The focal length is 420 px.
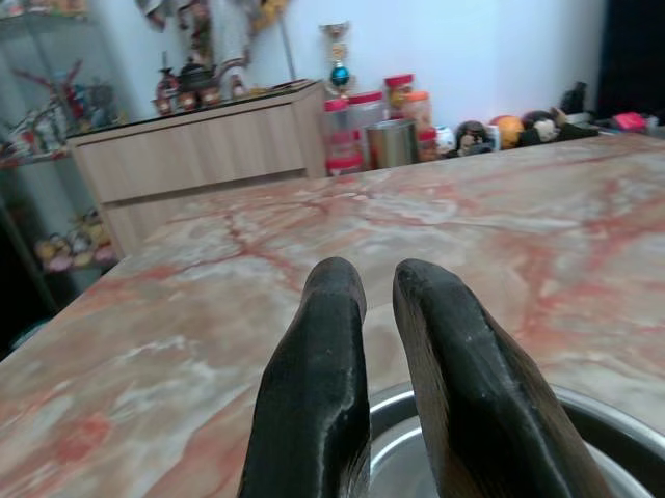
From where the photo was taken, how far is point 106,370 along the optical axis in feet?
1.208

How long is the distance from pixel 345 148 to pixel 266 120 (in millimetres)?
323

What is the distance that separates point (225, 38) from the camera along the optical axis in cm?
120.7

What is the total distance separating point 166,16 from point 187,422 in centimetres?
137.6

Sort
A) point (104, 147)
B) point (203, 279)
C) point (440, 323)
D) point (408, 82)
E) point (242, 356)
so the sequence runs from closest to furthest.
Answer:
1. point (440, 323)
2. point (242, 356)
3. point (203, 279)
4. point (104, 147)
5. point (408, 82)

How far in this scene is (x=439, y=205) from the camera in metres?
0.589

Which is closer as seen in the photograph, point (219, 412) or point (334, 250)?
point (219, 412)

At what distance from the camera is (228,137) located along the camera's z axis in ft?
3.118

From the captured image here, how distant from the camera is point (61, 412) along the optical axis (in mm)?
327

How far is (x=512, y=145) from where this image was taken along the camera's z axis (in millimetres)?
1324

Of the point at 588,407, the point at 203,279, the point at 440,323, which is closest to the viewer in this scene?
the point at 440,323

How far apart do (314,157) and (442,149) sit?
503mm

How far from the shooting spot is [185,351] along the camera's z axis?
1.230 feet

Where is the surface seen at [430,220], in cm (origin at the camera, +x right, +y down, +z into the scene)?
(13.1, -3.0, 54.6)

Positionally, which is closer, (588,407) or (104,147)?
(588,407)

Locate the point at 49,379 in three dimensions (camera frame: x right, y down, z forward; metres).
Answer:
(-0.250, 0.121, 0.371)

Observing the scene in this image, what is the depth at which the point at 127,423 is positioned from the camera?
302 millimetres

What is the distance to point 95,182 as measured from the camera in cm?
102.6

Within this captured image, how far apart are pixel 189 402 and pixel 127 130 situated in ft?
2.725

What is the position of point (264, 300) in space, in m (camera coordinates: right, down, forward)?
(-0.068, 0.059, 0.432)

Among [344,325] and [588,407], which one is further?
[588,407]

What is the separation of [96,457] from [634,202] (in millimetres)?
588

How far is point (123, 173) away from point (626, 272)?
3.335 feet
